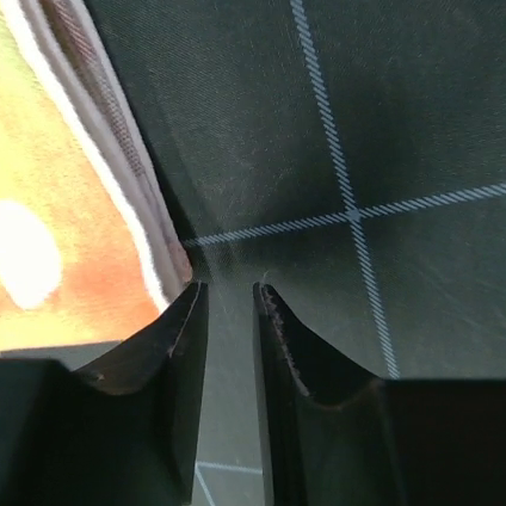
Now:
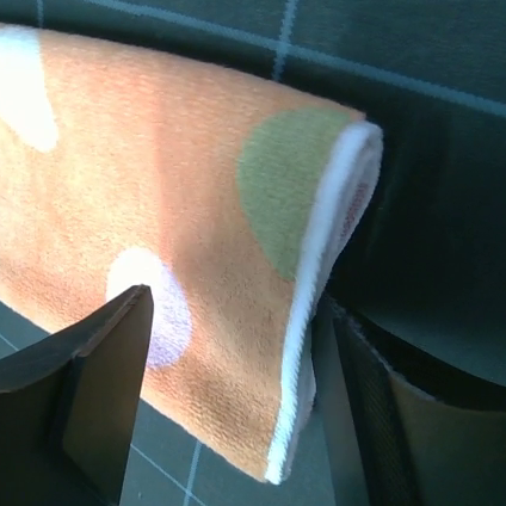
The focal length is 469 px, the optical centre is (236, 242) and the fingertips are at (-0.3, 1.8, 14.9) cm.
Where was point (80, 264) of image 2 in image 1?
out of view
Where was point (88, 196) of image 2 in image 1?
out of view
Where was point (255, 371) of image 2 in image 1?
[104, 221]
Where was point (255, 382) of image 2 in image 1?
[109, 232]
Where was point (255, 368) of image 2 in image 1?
[105, 216]
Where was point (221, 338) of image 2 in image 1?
[71, 220]
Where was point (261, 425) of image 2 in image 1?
[129, 266]
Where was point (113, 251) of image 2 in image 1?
out of view
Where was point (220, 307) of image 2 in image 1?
[52, 187]
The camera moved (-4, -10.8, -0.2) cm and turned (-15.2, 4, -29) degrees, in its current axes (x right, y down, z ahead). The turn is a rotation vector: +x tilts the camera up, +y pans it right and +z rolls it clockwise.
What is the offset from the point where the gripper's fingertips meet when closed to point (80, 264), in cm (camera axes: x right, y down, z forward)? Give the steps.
Match in image 1: out of view, so can't triangulate
Depth ≈ 18.8 cm
Right of the camera = (x - centre x) * depth / focal length = (80 - 236) * 18.8 / 469 = -6.3 cm
Down from the camera = (y - centre y) * depth / focal length = (264 - 242) * 18.8 / 469 = 0.9 cm
Offset = (right, down, depth) - fingertips = (-6.3, 0.9, 18.8) - (-0.3, 1.8, 14.9) = (-6.0, -0.9, 3.9) cm
Is that point where the fingertips would close? no
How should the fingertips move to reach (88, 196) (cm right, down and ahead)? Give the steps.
Match in image 1: out of view, so can't triangulate
Depth ≈ 17.1 cm
Right of the camera = (x - centre x) * depth / focal length = (88 - 236) * 17.1 / 469 = -5.4 cm
Down from the camera = (y - centre y) * depth / focal length = (196 - 242) * 17.1 / 469 = -1.7 cm
Offset = (right, down, depth) - fingertips = (-5.4, -1.7, 17.1) - (-0.3, 1.8, 14.9) = (-5.1, -3.5, 2.2) cm
Is that point where the fingertips would close? no
